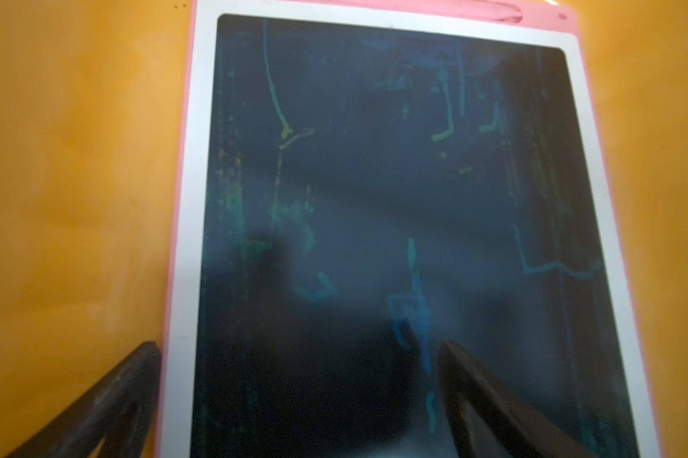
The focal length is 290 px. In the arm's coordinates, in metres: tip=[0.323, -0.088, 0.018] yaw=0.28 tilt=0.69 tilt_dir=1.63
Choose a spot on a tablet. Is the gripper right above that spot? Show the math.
Tablet: at (394, 217)
Spot straight below the gripper: (299, 354)
Error right in the picture ≈ 0.038 m
Error up in the picture ≈ 0.046 m
Picture right, in the arm's axes = (cos(yaw), sin(yaw)) = (cos(0.28), sin(0.28)) = (0.961, 0.276)
Picture up, in the arm's axes = (-sin(yaw), cos(yaw)) = (-0.276, 0.961)
Move = error right · picture right + error up · picture up = 0.038 · (0.961, 0.276) + 0.046 · (-0.276, 0.961) = (0.024, 0.055) m
New position = tip + move = (0.323, -0.088) + (0.024, 0.055) = (0.347, -0.033) m
Distance to move = √(0.024² + 0.055²) = 0.060 m
Lined up (within 0.02 m)? 0.060 ≥ 0.02, so no
